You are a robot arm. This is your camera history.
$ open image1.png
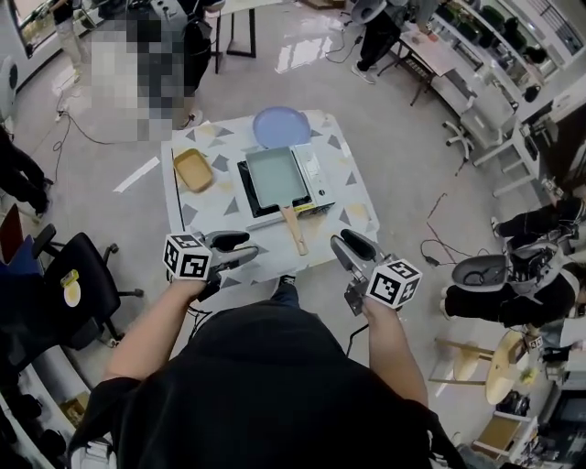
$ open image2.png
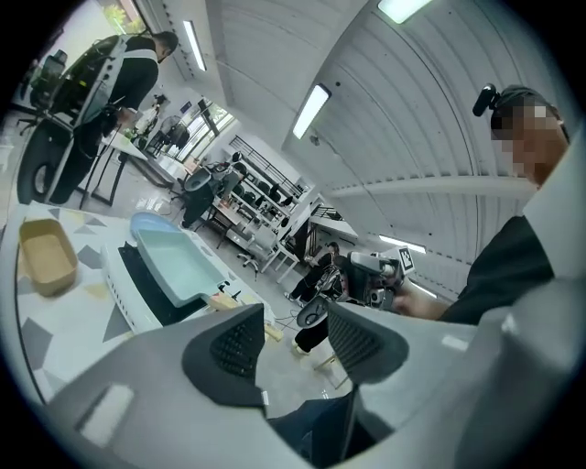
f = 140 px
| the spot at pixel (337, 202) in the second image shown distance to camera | 4.00 m |
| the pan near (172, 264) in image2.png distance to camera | 0.25 m |
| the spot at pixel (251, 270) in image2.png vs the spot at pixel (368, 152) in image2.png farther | the spot at pixel (251, 270) in image2.png |
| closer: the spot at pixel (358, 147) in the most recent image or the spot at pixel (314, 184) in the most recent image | the spot at pixel (358, 147) in the most recent image |
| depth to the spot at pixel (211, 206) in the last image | 2.15 m |
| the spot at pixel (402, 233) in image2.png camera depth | 2.94 m |
